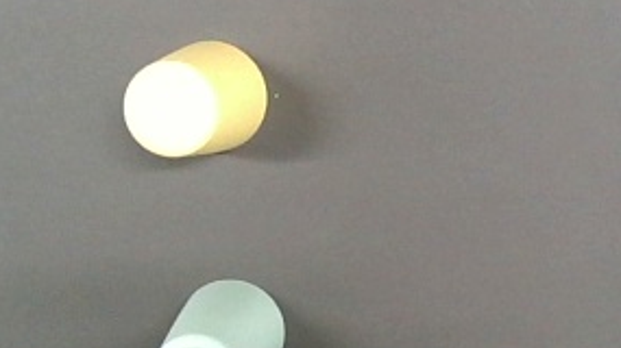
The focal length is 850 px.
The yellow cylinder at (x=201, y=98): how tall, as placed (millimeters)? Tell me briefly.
In this pose, the height of the yellow cylinder at (x=201, y=98) is 92 mm.
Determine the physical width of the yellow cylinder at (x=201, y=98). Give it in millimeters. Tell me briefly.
The width across the yellow cylinder at (x=201, y=98) works out to 62 mm.
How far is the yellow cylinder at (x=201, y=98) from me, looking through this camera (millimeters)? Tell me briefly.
The depth of the yellow cylinder at (x=201, y=98) is 485 mm.
